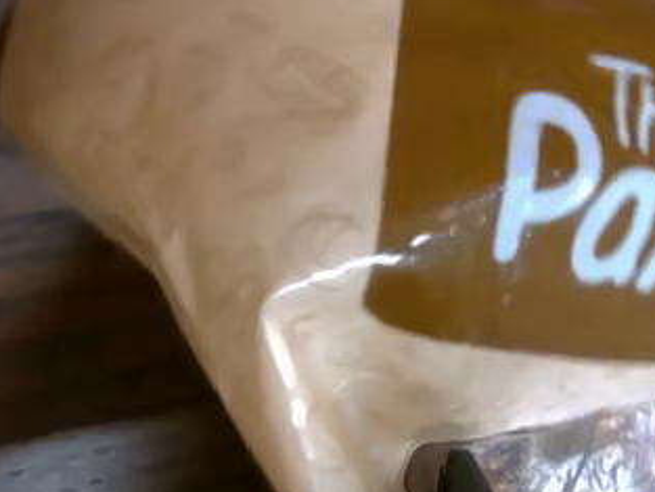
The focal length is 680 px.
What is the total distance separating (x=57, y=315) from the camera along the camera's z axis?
0.089m

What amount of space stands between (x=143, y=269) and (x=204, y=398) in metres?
0.023

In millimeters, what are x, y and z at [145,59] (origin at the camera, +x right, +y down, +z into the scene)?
(-21, -22, 82)

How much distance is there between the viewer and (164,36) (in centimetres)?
8.2

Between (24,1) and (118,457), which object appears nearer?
(24,1)

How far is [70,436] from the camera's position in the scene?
9.5 centimetres

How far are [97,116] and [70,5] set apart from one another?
0.012 m

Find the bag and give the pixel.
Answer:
(340, 181)

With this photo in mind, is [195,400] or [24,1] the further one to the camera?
[195,400]

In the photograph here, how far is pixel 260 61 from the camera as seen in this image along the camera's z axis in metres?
0.087

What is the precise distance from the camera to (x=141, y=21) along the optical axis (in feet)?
0.265

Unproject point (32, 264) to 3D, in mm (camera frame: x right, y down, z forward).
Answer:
(-36, 2, 86)

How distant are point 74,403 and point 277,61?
0.173 feet

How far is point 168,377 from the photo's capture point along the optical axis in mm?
99

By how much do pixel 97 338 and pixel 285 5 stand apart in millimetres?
50

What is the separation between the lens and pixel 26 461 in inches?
3.69

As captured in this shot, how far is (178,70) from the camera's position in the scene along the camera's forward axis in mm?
84
